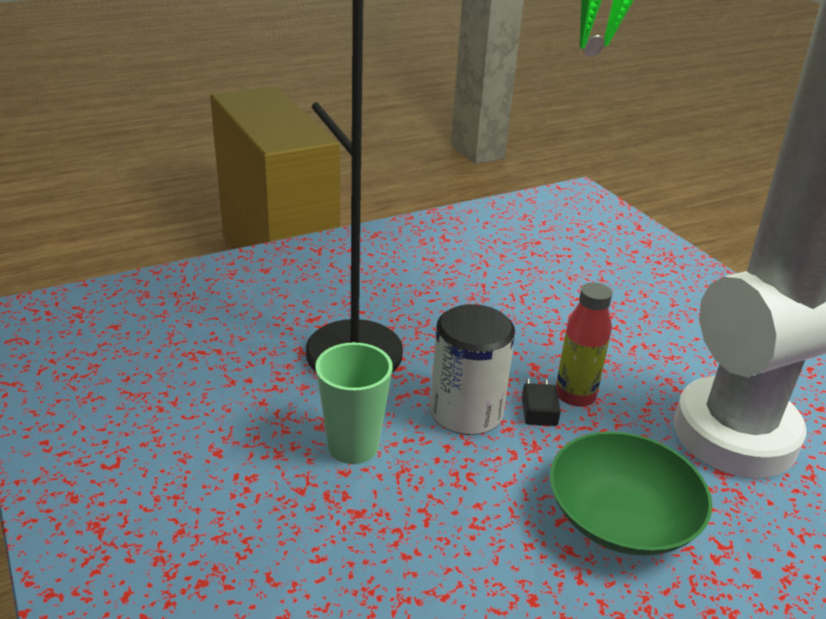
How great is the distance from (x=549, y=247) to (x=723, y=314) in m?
0.41

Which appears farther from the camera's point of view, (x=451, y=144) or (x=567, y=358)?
(x=451, y=144)

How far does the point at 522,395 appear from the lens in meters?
0.85

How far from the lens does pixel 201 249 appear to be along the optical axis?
93.98 inches

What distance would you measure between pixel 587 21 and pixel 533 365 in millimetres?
371

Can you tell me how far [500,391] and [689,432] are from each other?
18.7 cm

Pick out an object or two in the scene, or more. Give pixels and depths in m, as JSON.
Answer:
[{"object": "coin", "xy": [594, 45], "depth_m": 0.902}, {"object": "bottle", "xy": [585, 346], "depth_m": 0.809}]

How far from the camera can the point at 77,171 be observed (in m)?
2.77

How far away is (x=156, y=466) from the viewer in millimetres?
754

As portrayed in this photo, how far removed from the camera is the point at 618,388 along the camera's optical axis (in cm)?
87.9

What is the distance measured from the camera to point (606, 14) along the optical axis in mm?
4817

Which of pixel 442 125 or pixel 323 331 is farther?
pixel 442 125

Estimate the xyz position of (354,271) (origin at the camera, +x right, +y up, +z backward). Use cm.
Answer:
(-6.0, 3.9, -83.9)

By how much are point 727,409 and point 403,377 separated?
323mm

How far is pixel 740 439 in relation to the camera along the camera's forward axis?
0.77 meters

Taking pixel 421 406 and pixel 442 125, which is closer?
pixel 421 406

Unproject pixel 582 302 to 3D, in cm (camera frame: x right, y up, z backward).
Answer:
(16.4, 0.7, -79.6)

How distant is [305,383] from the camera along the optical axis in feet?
2.83
